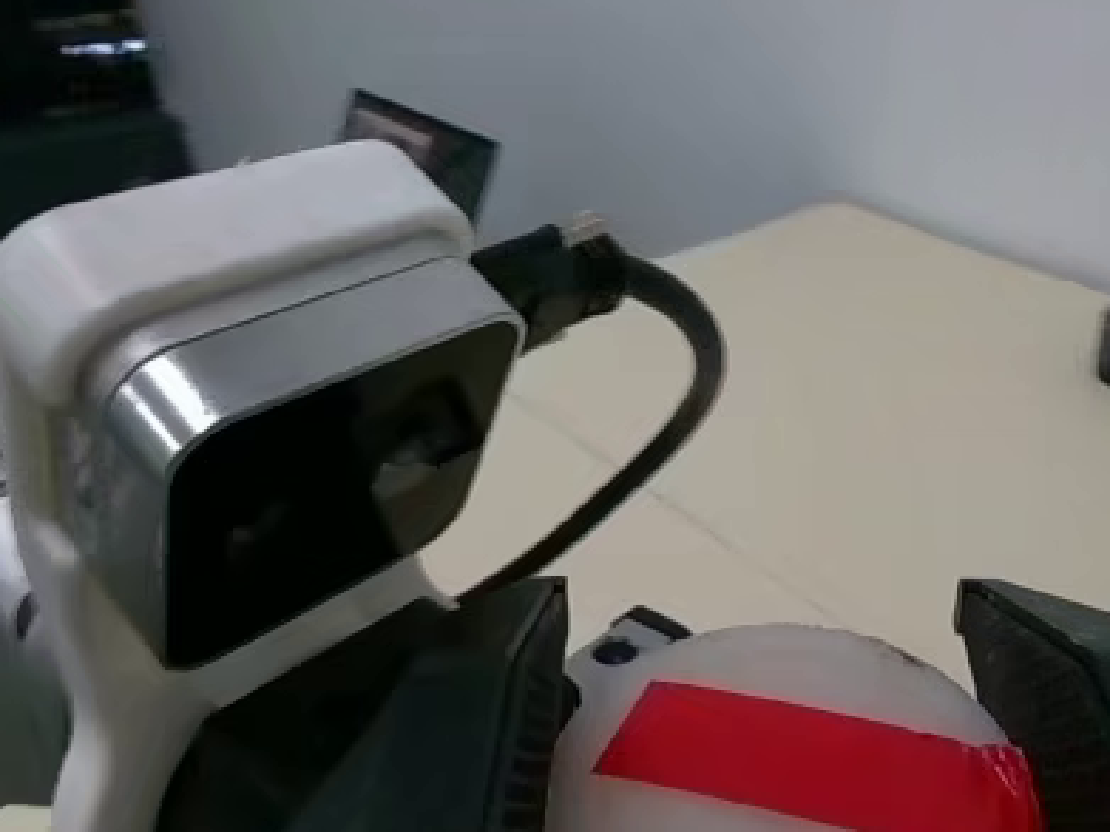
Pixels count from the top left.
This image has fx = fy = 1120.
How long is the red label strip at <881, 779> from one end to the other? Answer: 3.2 centimeters
